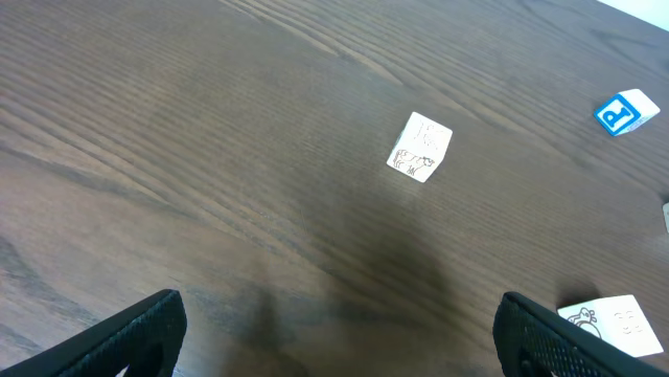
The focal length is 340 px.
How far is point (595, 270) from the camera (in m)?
0.236
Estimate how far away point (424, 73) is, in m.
0.303
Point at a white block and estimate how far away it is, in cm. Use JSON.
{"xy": [419, 151], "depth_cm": 21.7}
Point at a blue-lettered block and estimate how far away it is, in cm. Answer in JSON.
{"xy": [630, 108], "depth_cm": 30.0}
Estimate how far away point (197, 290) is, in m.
0.173
